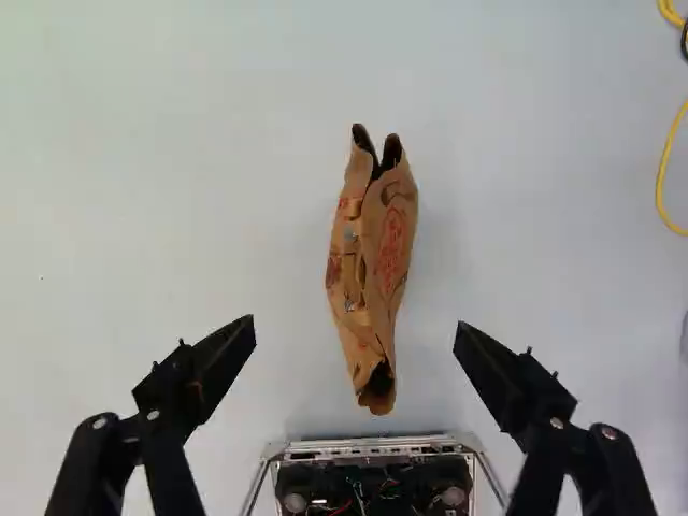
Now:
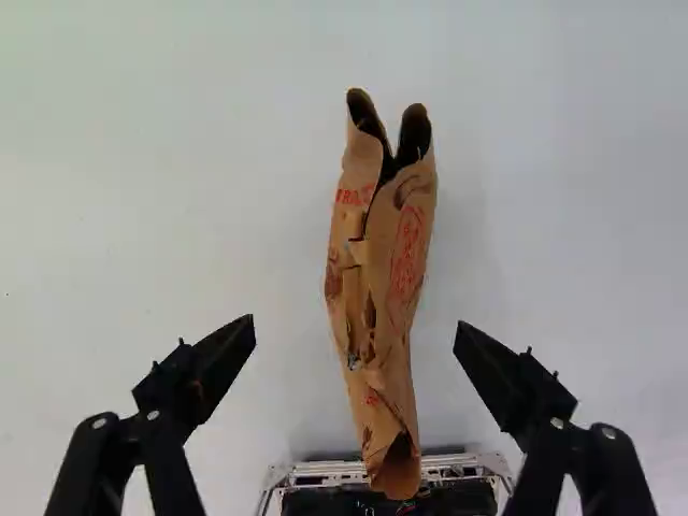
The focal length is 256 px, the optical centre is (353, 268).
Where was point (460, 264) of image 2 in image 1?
[439, 265]
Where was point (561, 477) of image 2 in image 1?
on the gripper
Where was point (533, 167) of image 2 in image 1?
[496, 187]
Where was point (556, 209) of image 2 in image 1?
[516, 221]
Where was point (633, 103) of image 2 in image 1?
[575, 140]
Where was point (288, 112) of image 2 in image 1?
[304, 138]
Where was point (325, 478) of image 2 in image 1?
[317, 454]
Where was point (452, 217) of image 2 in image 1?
[432, 225]
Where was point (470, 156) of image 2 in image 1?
[446, 177]
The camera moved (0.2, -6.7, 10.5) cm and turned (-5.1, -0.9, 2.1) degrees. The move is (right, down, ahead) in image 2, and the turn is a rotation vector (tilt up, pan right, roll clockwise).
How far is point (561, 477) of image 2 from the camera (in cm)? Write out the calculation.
Match in image 1: it moves with the camera, so can't triangulate
Depth ≈ 8.5 cm
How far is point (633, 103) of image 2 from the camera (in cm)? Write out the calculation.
Match in image 1: (575, 140)
Lens distortion: too large to triangulate
Depth ≈ 45.7 cm
